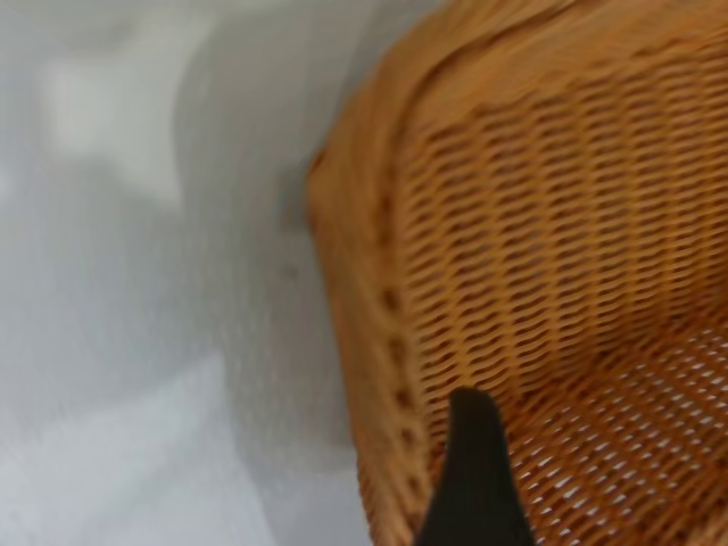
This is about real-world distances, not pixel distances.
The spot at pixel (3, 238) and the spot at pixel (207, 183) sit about 5.9 centimeters from each other.
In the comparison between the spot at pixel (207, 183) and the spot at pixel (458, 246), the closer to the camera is the spot at pixel (207, 183).
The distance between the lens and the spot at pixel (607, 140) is 28.4 centimeters.
